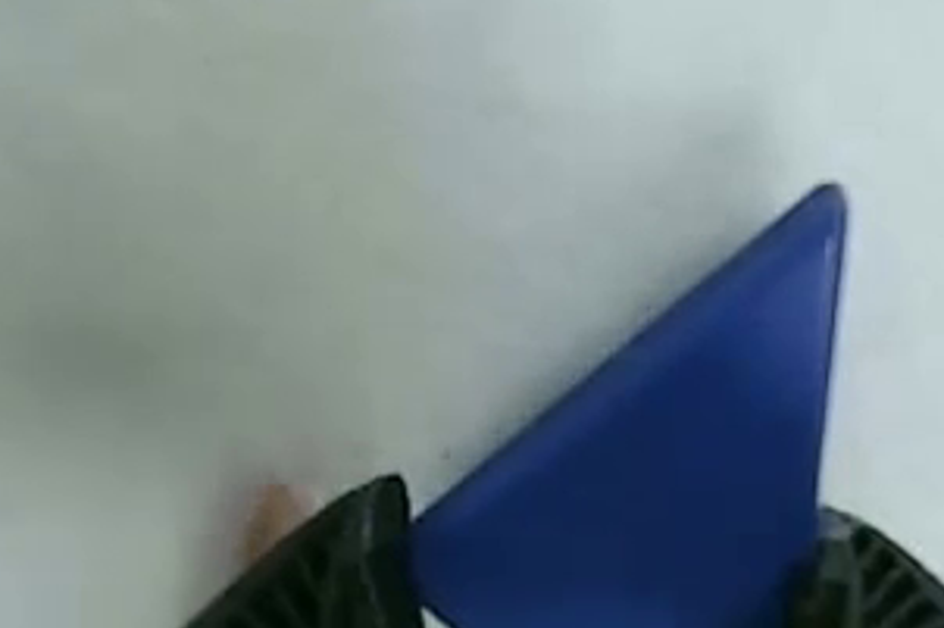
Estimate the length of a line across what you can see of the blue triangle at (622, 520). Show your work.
Physical size ≈ 3.1 cm
Opposite edges: (443, 499), (813, 543)
Size in the image = √((813 - 443)² + (543 - 499)²) = 373 px
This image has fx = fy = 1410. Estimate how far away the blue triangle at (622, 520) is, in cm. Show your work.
Distance = focal length · physical size / size in the image = 1410 · 3.1 / 373 = 11.7 cm
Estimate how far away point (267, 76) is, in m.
0.11
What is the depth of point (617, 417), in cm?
11.1
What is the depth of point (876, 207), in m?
0.11
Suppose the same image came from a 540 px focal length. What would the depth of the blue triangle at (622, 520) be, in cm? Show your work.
Distance = focal length · physical size / size in the image = 540 · 3.1 / 373 = 4.5 cm
